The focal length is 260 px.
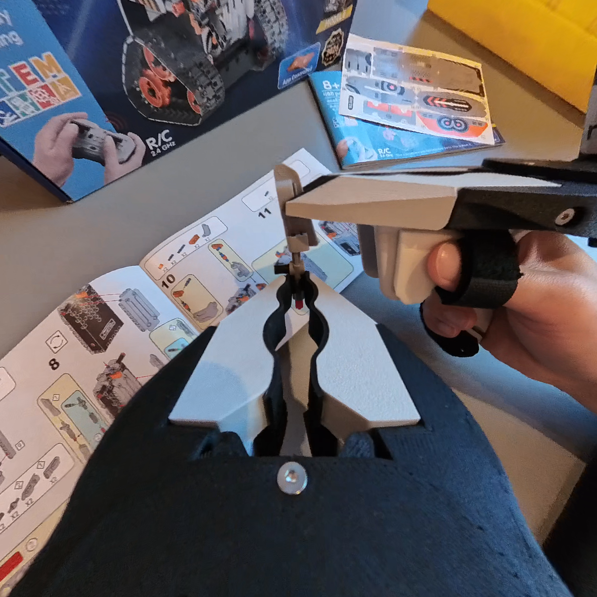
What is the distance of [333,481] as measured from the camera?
49mm

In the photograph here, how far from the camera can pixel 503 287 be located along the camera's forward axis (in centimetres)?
10.5

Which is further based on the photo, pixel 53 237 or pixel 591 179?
pixel 53 237

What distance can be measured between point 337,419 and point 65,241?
0.250m

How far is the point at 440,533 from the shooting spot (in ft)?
0.140

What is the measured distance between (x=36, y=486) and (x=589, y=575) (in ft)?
1.098

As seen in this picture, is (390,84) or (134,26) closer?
(134,26)

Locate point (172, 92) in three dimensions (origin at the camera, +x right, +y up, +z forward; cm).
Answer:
(-9.7, 15.6, 19.8)

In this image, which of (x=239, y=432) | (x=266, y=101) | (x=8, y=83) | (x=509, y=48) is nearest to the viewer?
(x=239, y=432)

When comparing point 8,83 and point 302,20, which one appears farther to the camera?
point 302,20

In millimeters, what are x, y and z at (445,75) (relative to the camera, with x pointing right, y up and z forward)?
(170, 256, 298)

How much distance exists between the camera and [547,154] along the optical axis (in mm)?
277

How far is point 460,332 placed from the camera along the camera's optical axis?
0.159 metres

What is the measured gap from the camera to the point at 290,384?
0.610ft

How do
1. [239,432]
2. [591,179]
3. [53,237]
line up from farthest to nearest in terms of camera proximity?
1. [53,237]
2. [591,179]
3. [239,432]

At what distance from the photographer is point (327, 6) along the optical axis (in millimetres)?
230

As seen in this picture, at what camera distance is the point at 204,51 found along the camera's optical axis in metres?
0.191

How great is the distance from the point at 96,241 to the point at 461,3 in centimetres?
48.4

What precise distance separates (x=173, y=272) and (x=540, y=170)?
22.1 cm

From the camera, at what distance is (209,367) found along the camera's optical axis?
0.258ft

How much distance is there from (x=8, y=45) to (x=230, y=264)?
0.506 ft

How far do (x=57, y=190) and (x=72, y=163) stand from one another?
2.6 centimetres

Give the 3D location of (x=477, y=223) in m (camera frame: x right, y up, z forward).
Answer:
(0.067, 0.027, 0.096)
